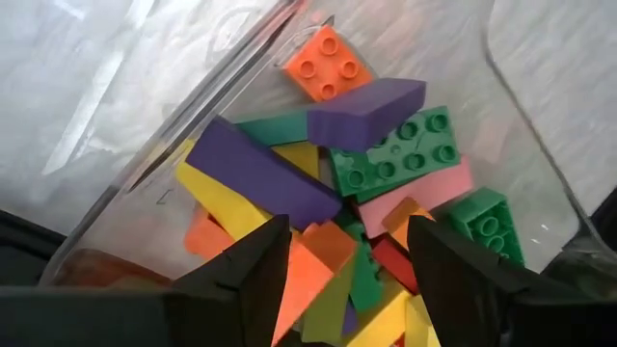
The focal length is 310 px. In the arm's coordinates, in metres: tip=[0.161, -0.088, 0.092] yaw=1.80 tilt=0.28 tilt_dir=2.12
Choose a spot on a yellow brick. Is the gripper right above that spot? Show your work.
Yellow brick: at (299, 152)
Where the gripper would land: (305, 189)
Offset right in the image ≈ 0.000 m
Offset up in the image ≈ 0.017 m
Image right, in the arm's axes = (cos(yaw), sin(yaw)) = (cos(1.80), sin(1.80)) = (-0.227, 0.974)
Image up, in the arm's axes = (-sin(yaw), cos(yaw)) = (-0.974, -0.227)
Move = offset right × image right + offset up × image up = 0.000 × (-0.227, 0.974) + 0.017 × (-0.974, -0.227) = (-0.017, -0.004) m
New position = tip + move = (0.161, -0.088) + (-0.017, -0.004) = (0.144, -0.092) m
Distance to move = √((-0.017)² + (-0.004)²) = 0.017 m
Lined up (within 0.02 m)? 0.017 < 0.02, so yes
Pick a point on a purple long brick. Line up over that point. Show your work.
Purple long brick: at (234, 159)
Where the gripper would land: (305, 189)
Offset right in the image ≈ -0.034 m
Offset up in the image ≈ 0.018 m
Image right, in the arm's axes = (cos(yaw), sin(yaw)) = (cos(1.80), sin(1.80)) = (-0.227, 0.974)
Image up, in the arm's axes = (-sin(yaw), cos(yaw)) = (-0.974, -0.227)
Move = offset right × image right + offset up × image up = -0.034 × (-0.227, 0.974) + 0.018 × (-0.974, -0.227) = (-0.010, -0.037) m
New position = tip + move = (0.161, -0.088) + (-0.010, -0.037) = (0.151, -0.125) m
Distance to move = √((-0.010)² + (-0.037)²) = 0.038 m
Already lined up (within 0.02 m)? 0.038 ≥ 0.02, so no
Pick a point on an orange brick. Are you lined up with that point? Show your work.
Orange brick: at (324, 67)
Where the gripper would land: (305, 189)
Offset right in the image ≈ 0.016 m
Offset up in the image ≈ 0.060 m
Image right, in the arm's axes = (cos(yaw), sin(yaw)) = (cos(1.80), sin(1.80)) = (-0.227, 0.974)
Image up, in the arm's axes = (-sin(yaw), cos(yaw)) = (-0.974, -0.227)
Move = offset right × image right + offset up × image up = 0.016 × (-0.227, 0.974) + 0.060 × (-0.974, -0.227) = (-0.062, 0.002) m
New position = tip + move = (0.161, -0.088) + (-0.062, 0.002) = (0.099, -0.086) m
Distance to move = √((-0.062)² + 0.002²) = 0.062 m
Lined up (within 0.02 m)? 0.062 ≥ 0.02, so no
